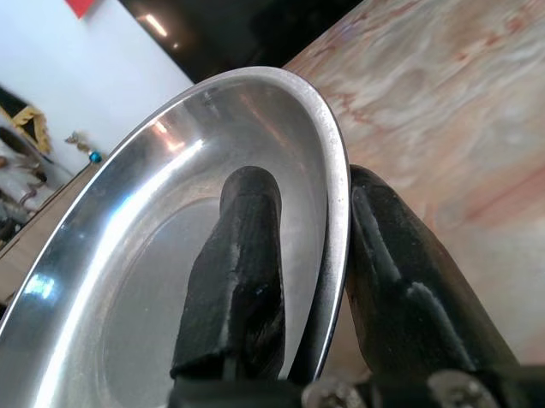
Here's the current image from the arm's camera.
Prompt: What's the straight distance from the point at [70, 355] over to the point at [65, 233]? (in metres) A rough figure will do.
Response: Approximately 0.07 m

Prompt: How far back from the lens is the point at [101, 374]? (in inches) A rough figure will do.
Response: Approximately 6 in

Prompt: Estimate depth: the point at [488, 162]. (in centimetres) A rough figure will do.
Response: Approximately 19 cm

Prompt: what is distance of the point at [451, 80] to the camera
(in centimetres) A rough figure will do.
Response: Approximately 29 cm

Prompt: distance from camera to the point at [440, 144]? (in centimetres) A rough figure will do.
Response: Approximately 24 cm

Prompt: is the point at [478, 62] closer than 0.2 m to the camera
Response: No

